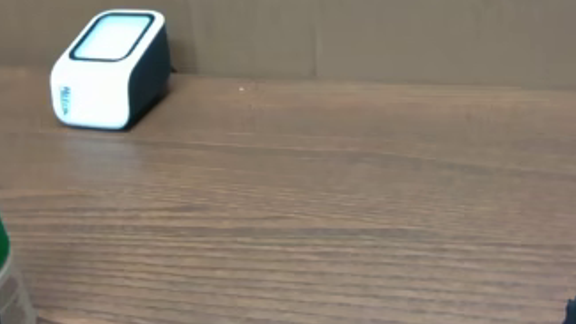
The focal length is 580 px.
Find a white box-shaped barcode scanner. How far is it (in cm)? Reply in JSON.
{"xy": [110, 73], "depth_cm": 55.3}
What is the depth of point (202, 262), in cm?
38.7
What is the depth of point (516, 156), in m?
0.479
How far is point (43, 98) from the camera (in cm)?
66.4
